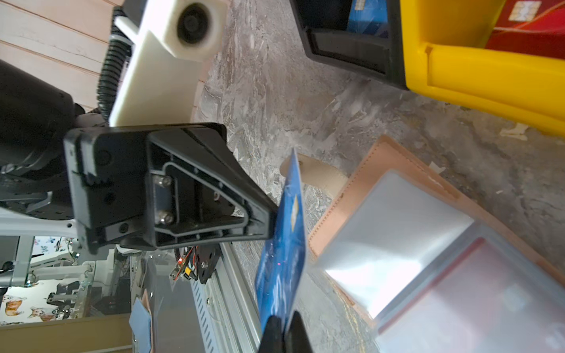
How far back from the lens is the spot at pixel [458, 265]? 5.8 in, roughly.
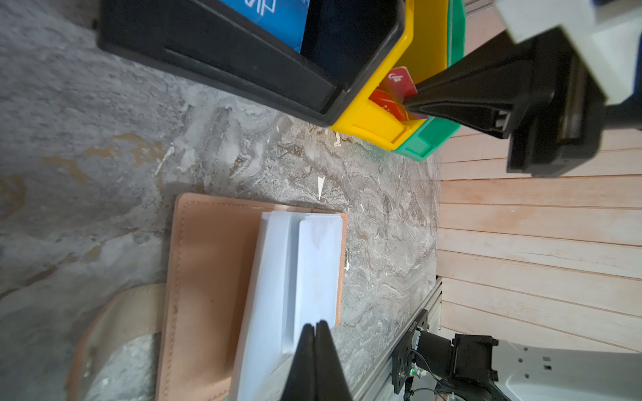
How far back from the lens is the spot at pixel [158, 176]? 4.1 in, roughly.
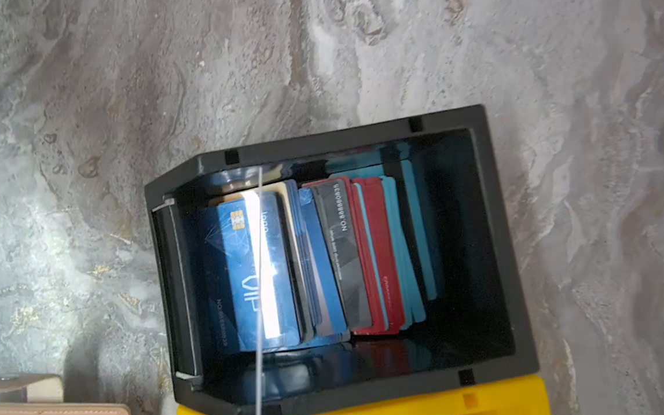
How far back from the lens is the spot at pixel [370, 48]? 11.2 in, roughly.
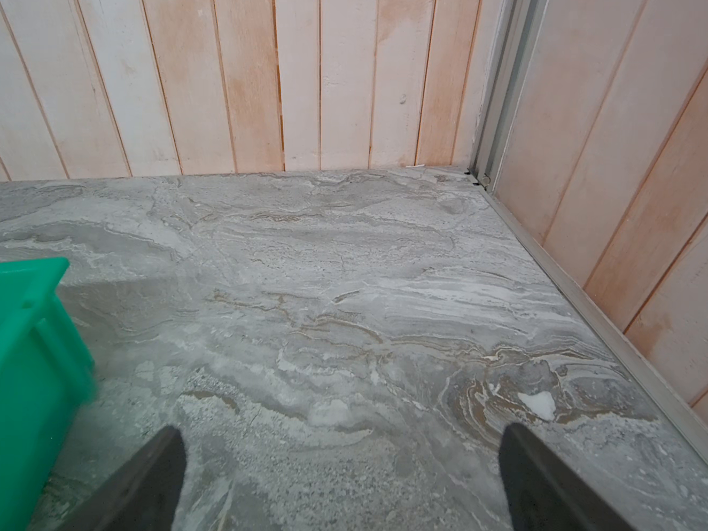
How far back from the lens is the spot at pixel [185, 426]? 8.5 in, roughly.
